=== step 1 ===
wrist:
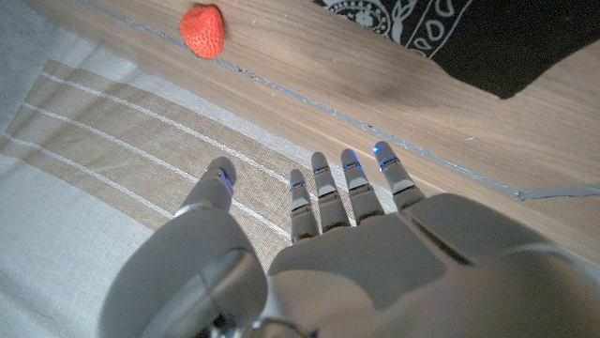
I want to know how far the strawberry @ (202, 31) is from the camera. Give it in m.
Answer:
0.215
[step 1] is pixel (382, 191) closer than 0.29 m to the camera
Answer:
no
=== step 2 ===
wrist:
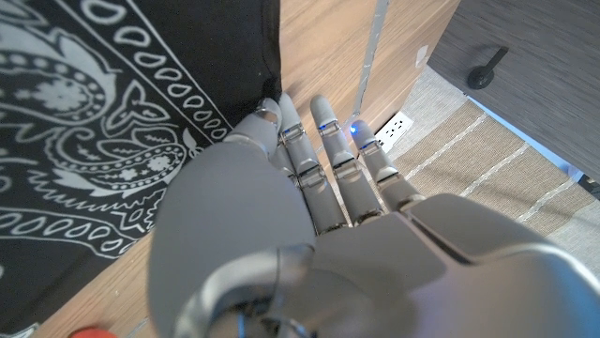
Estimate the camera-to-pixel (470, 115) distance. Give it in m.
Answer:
0.572
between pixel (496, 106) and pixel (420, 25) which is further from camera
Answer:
pixel (496, 106)
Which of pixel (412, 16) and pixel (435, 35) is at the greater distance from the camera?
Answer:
pixel (435, 35)
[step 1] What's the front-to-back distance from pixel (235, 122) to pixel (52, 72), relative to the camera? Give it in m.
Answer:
0.123
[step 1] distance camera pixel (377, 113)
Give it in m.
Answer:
0.237
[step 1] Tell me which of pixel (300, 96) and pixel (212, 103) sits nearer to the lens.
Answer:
pixel (300, 96)
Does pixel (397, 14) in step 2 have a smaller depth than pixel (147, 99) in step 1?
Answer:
yes
